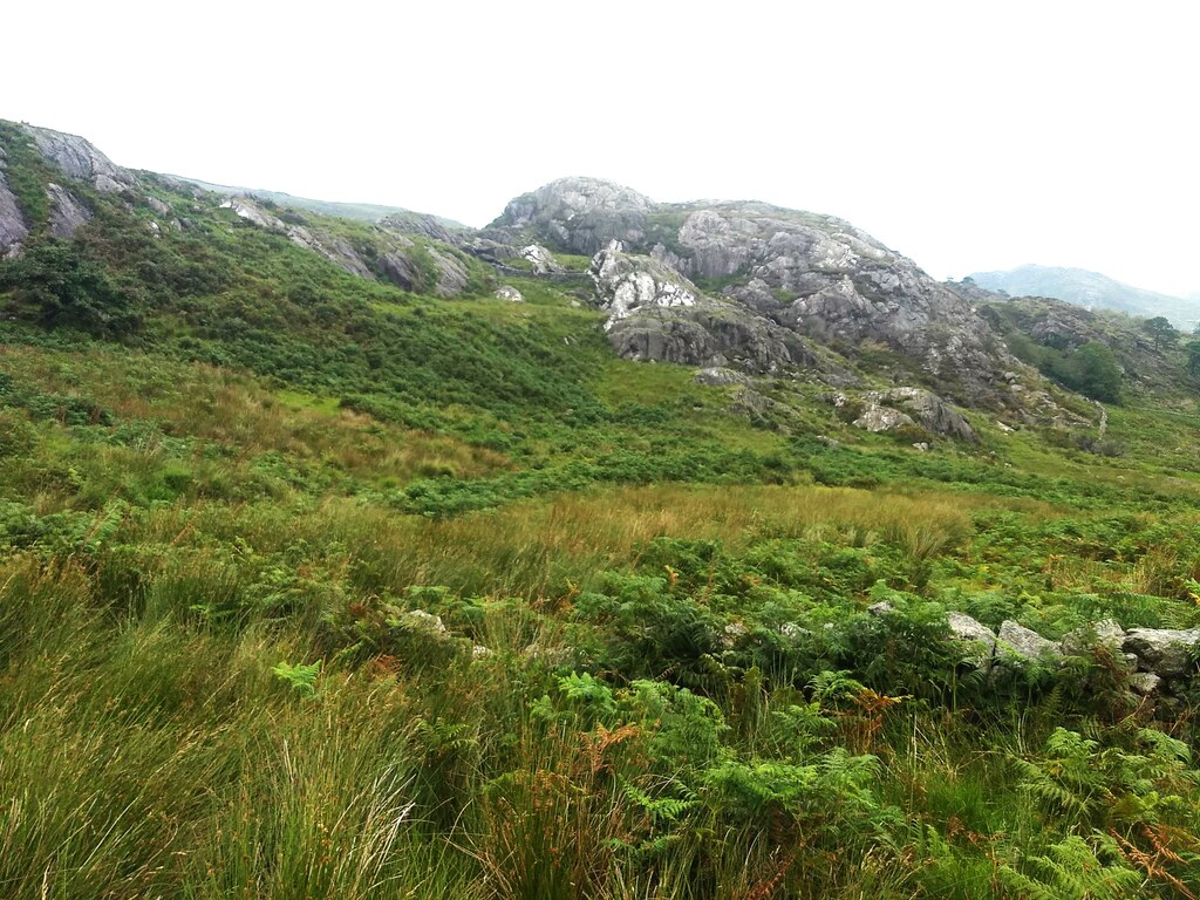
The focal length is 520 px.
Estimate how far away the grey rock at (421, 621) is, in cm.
414.5
